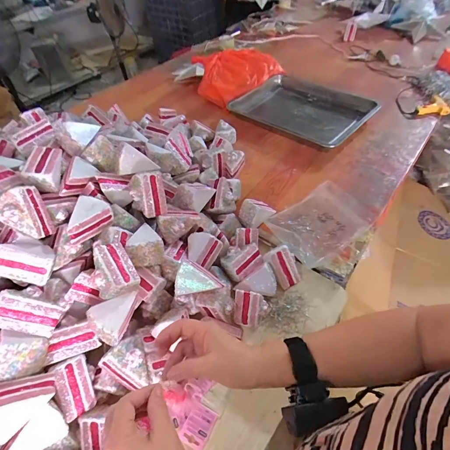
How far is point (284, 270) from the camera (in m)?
0.620
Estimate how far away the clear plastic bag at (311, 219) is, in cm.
72.5
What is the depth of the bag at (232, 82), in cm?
116.5
